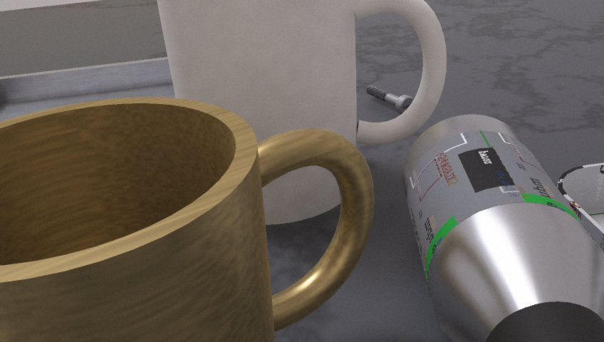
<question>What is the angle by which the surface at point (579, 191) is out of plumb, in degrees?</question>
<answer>0</answer>
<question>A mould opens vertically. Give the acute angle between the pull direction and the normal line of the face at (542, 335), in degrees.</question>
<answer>21</answer>
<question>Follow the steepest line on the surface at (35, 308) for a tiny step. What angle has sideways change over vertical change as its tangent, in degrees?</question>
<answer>1</answer>
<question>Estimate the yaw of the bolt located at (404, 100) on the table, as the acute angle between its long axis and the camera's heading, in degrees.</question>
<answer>27</answer>
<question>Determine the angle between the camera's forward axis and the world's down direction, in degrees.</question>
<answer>62</answer>
